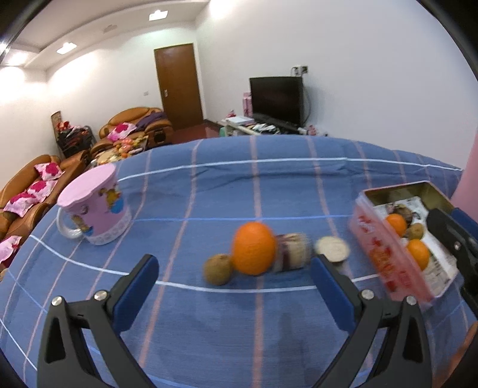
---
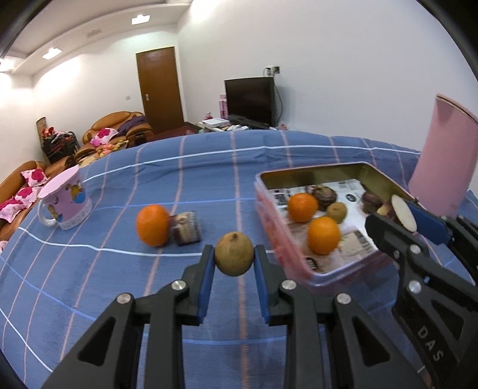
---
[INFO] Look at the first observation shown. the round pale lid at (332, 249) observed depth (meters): 0.14
